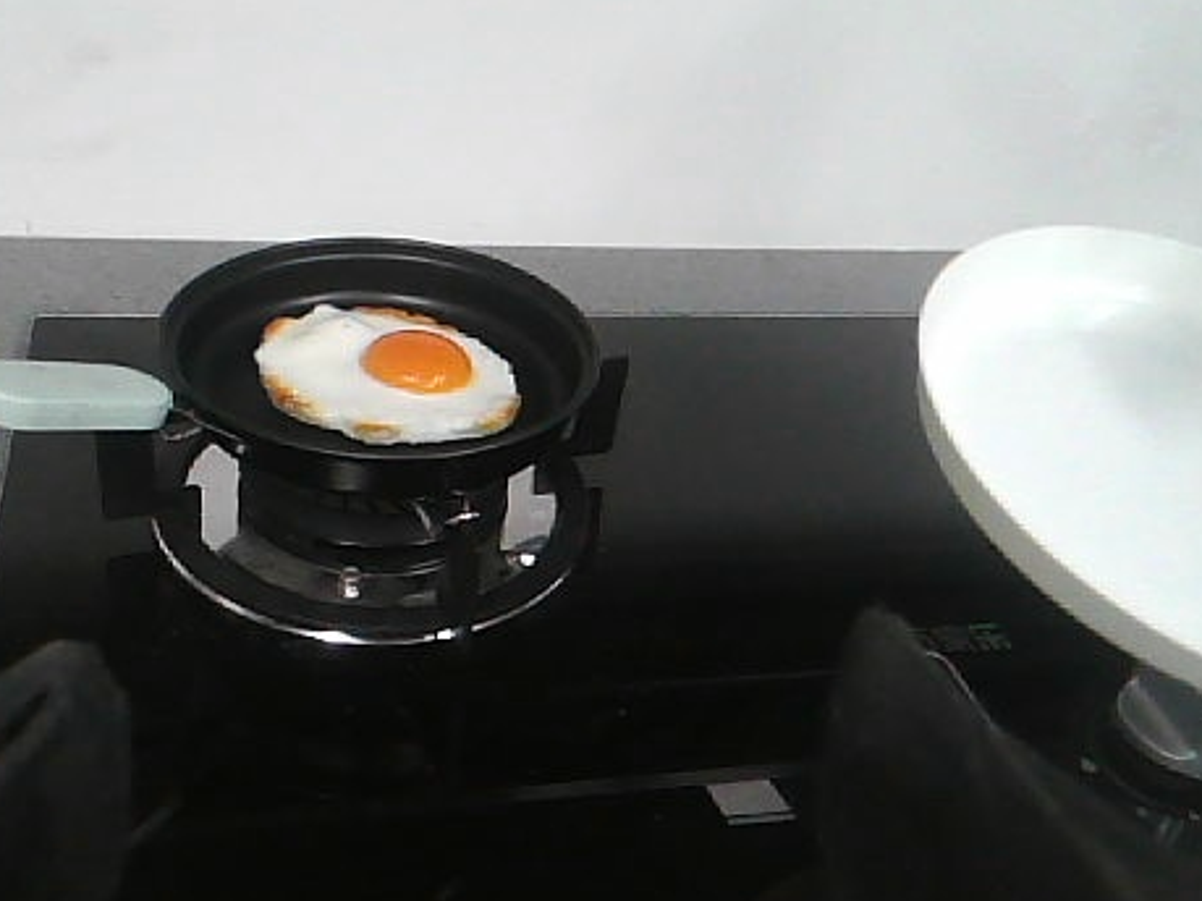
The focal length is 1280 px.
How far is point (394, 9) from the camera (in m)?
0.681
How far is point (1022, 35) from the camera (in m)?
0.766
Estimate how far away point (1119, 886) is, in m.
0.078
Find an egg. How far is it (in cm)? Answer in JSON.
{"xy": [383, 375], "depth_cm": 48.1}
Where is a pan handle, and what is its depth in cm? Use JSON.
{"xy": [3, 394], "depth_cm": 36.8}
